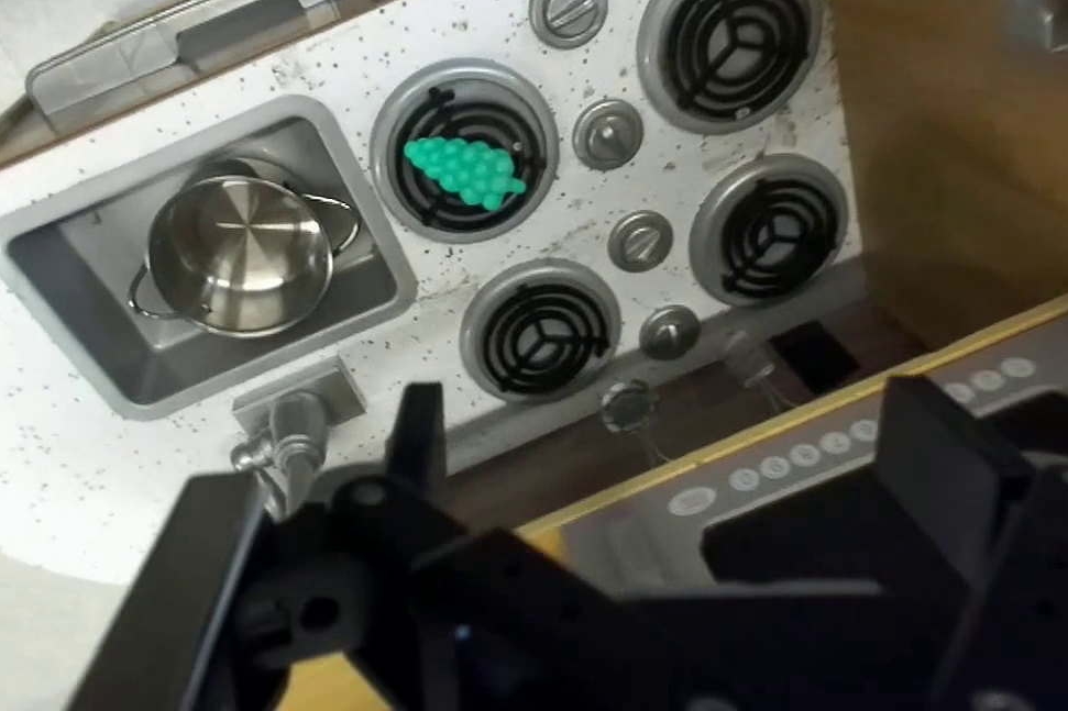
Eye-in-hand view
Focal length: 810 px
For my lab report, what is the width of the silver pot at <240, 262>?
Answer:
5.1 inches wide.
